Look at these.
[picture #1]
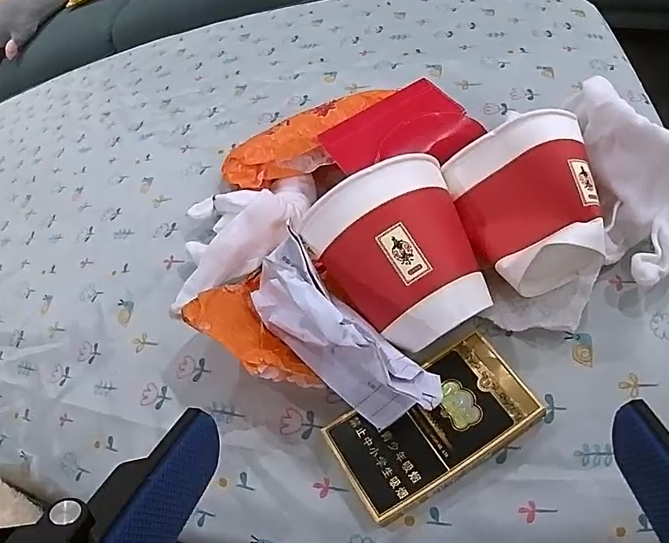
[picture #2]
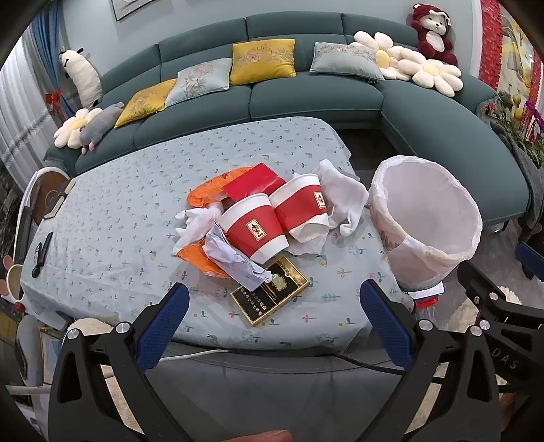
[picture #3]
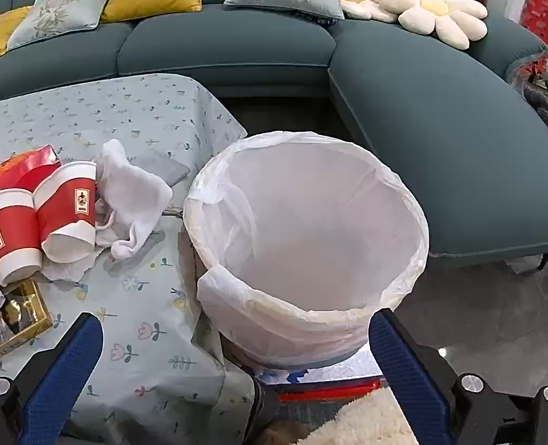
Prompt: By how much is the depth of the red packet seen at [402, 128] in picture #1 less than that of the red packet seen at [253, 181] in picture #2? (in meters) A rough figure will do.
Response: 0.06

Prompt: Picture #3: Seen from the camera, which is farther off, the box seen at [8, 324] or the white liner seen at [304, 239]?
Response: white liner

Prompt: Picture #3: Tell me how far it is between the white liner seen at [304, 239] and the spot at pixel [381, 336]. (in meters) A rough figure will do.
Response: 0.38

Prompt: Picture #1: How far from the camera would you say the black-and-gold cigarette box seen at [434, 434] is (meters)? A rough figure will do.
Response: 0.22

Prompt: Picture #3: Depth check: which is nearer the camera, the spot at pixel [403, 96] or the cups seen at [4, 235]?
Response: cups seen at [4, 235]

